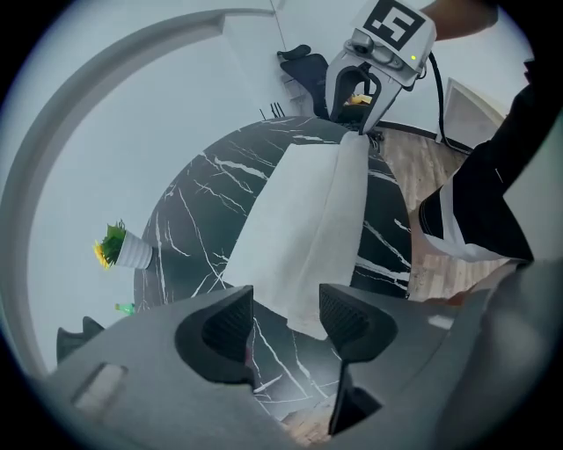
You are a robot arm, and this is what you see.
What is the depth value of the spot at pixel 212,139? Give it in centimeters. ~76.4 centimeters
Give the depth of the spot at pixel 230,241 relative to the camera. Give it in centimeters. ~21.5 centimeters
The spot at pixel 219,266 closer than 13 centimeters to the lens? no
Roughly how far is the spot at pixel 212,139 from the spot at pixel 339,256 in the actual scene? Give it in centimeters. ~103.3 centimeters
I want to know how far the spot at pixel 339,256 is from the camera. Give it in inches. ~5.9 inches
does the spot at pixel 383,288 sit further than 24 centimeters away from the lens no
